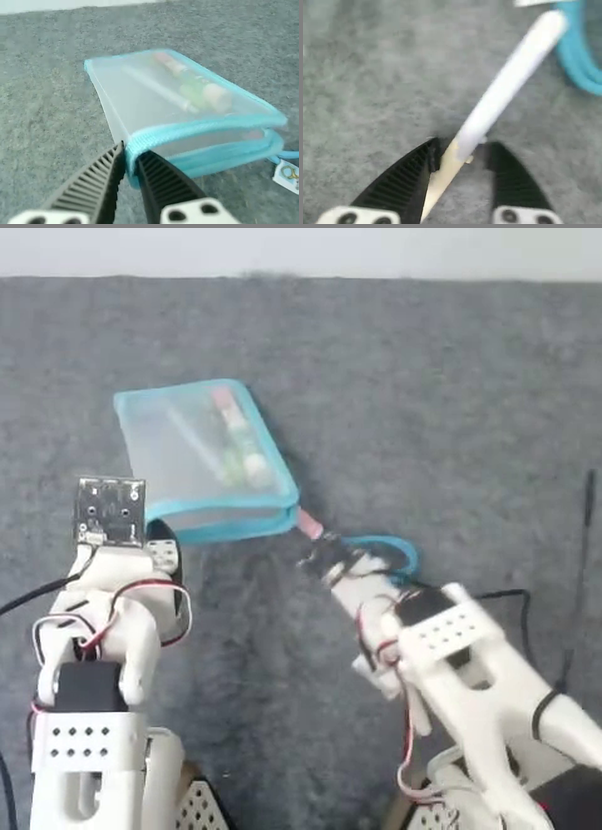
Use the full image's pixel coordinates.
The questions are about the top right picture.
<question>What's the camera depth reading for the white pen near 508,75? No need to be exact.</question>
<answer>92 mm</answer>
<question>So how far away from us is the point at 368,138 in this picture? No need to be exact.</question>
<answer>116 mm</answer>
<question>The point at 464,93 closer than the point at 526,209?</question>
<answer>no</answer>
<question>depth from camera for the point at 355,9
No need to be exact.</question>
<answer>90 mm</answer>
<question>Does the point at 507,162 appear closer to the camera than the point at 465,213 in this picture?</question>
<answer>yes</answer>
